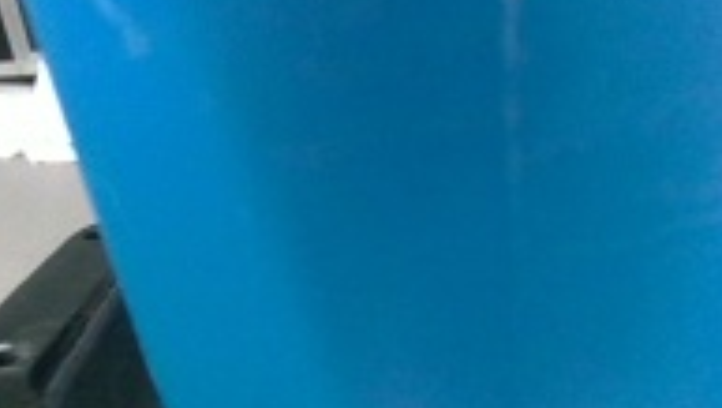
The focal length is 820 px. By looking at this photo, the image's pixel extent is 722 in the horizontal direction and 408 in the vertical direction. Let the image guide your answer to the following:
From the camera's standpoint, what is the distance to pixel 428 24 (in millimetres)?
46

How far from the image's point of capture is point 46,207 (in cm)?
170.8

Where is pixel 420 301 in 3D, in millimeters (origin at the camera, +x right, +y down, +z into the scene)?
(3, 6, 47)

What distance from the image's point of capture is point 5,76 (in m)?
2.080

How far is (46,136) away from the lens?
191.8 centimetres

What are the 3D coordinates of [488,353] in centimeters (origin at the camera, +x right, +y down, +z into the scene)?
(0.8, 0.9, 4.8)

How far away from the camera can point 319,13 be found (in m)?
0.046

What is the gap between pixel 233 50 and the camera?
49 mm

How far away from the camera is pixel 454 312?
47mm

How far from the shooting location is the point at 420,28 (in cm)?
4.6

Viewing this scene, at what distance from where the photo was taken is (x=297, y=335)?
0.174ft
